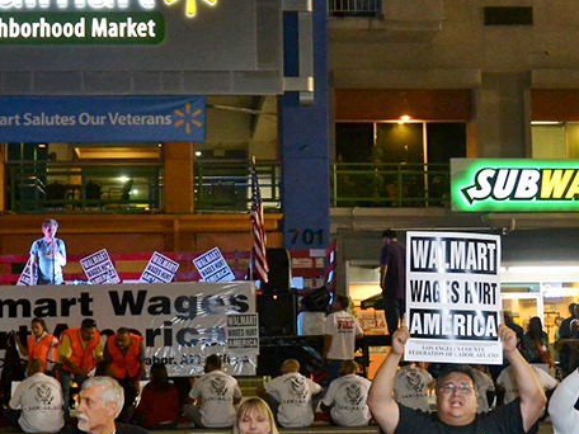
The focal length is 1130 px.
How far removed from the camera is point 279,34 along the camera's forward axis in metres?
22.8

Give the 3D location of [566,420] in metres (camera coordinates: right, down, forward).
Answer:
(1.68, 1.24, 6.91)

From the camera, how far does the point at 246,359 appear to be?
18.8 m

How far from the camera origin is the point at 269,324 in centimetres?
1912

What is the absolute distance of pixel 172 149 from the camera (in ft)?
82.5

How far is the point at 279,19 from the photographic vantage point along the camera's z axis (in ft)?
74.7

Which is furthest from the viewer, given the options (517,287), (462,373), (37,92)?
(517,287)

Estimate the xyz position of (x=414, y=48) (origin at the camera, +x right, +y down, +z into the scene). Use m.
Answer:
(3.08, -4.15, 28.45)

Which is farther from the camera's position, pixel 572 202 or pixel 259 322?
pixel 572 202

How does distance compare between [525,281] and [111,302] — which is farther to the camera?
[525,281]

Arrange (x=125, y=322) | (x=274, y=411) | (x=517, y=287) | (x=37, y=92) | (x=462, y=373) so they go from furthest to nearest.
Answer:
1. (x=517, y=287)
2. (x=37, y=92)
3. (x=125, y=322)
4. (x=274, y=411)
5. (x=462, y=373)

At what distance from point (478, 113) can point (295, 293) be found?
35.4 ft

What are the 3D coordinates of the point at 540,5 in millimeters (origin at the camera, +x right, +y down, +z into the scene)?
(6260, -5278, 28977)

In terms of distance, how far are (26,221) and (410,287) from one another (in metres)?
18.1

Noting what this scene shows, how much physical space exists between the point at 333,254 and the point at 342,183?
21.2 feet

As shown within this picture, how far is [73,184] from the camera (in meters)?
26.0

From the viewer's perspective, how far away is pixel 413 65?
2840 cm

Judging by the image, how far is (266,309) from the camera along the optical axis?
63.0 ft

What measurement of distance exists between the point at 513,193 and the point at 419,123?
3866 mm

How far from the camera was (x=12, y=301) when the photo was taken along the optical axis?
18678mm

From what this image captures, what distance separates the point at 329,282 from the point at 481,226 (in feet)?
22.5

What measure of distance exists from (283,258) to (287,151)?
13.2 ft
